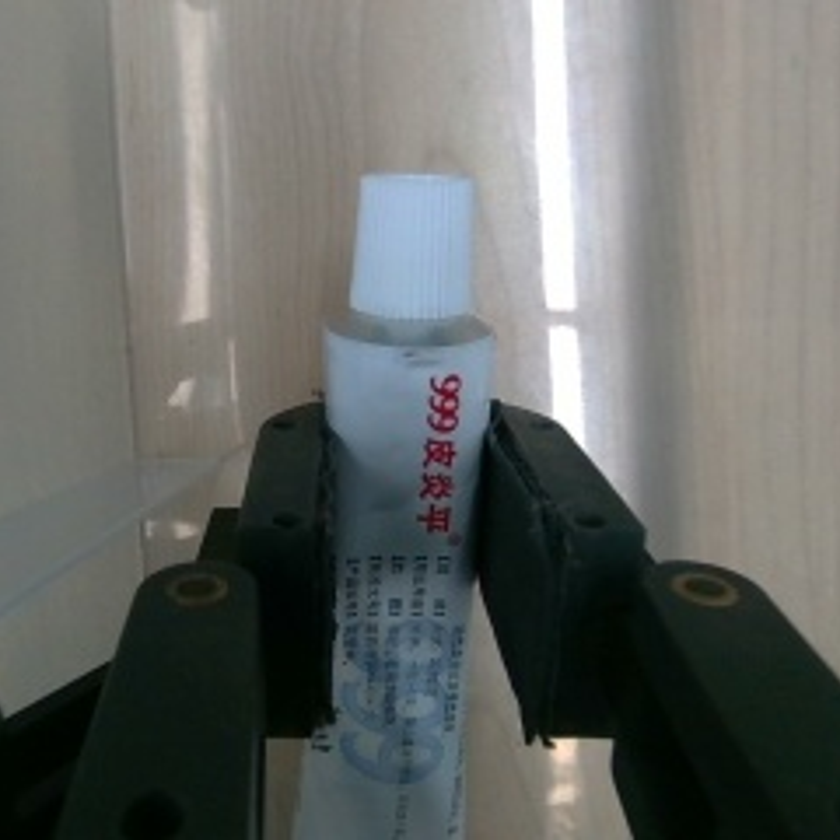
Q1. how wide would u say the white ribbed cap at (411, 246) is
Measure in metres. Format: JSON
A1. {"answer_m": 0.013}

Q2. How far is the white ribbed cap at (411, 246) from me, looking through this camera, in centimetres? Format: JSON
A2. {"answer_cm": 8.7}

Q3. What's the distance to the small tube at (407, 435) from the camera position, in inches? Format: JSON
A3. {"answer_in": 3.5}

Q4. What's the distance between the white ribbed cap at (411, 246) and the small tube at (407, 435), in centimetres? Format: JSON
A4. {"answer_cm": 2.2}

